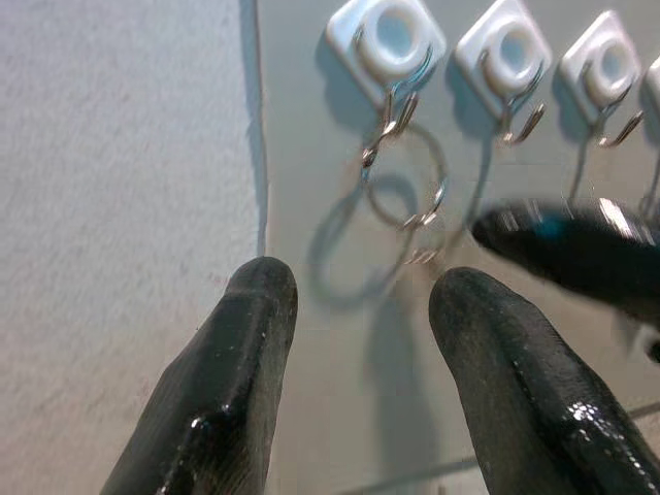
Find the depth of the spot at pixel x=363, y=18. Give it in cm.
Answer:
Roughly 16 cm
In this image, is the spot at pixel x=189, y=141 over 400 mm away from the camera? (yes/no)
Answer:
No
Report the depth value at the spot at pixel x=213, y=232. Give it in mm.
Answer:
Roughly 163 mm
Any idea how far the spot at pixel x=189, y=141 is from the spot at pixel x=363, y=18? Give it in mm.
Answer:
Roughly 81 mm
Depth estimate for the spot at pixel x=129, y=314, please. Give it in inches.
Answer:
Roughly 6 in
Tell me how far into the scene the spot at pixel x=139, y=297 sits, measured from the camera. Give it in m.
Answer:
Roughly 0.16 m
